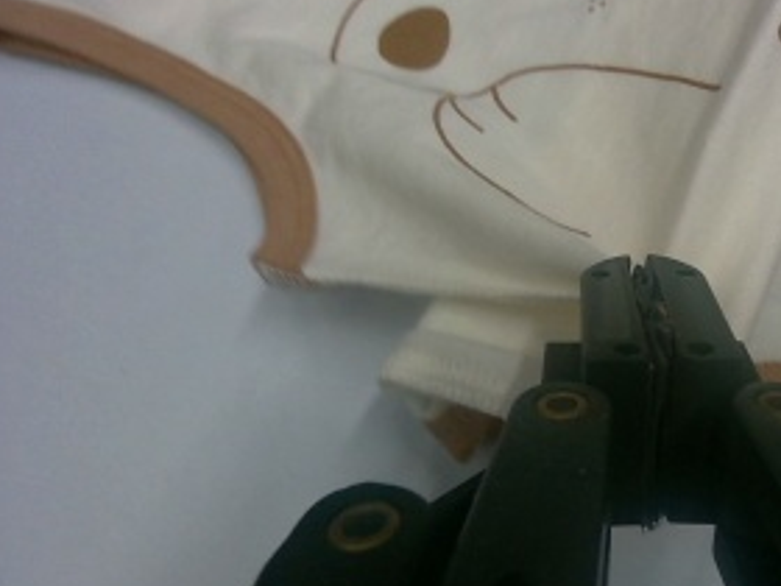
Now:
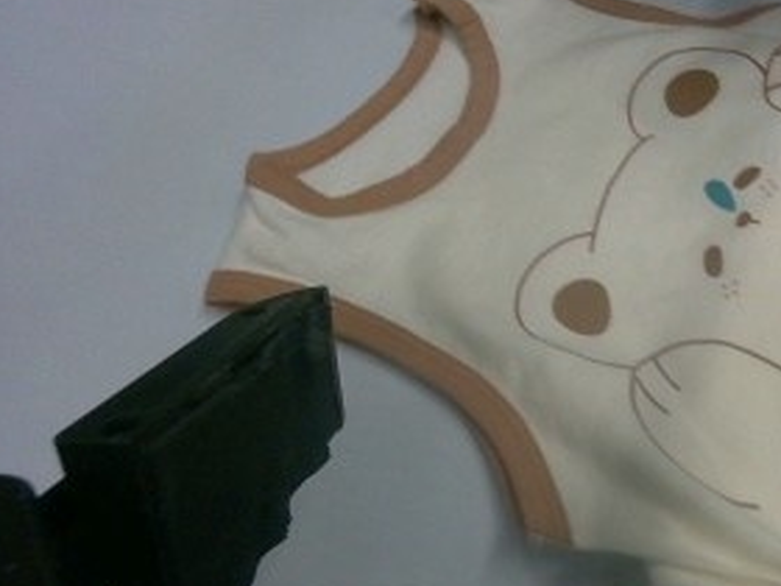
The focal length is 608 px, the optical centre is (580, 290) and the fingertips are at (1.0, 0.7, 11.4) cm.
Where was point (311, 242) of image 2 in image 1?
out of view
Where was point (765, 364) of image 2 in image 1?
[625, 74]
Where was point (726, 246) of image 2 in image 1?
out of view
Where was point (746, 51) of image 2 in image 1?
out of view
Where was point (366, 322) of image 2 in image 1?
[145, 56]
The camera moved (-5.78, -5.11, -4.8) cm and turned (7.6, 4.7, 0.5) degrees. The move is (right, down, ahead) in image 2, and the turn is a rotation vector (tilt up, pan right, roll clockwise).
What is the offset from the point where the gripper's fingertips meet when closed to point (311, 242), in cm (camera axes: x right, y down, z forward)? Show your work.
In image 1: out of view, so can't triangulate
Depth ~ 22.0 cm
Right of the camera = (x - centre x) * depth / focal length = (311 - 580) * 22.0 / 608 = -9.7 cm
Down from the camera = (y - centre y) * depth / focal length = (242 - 290) * 22.0 / 608 = -1.7 cm
From the fingertips = (right, down, depth) - fingertips = (-9.7, -1.7, 22.0) - (1.0, 0.7, 11.4) = (-10.7, -2.4, 10.6) cm
Between the fingers? no
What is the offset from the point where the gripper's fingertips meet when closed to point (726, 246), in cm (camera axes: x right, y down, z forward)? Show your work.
In image 1: out of view, so can't triangulate
Depth ~ 22.8 cm
Right of the camera = (x - centre x) * depth / focal length = (726 - 580) * 22.8 / 608 = 5.5 cm
Down from the camera = (y - centre y) * depth / focal length = (246 - 290) * 22.8 / 608 = -1.7 cm
From the fingertips = (right, down, depth) - fingertips = (5.5, -1.7, 22.8) - (1.0, 0.7, 11.4) = (4.5, -2.4, 11.4) cm
Between the fingers? no
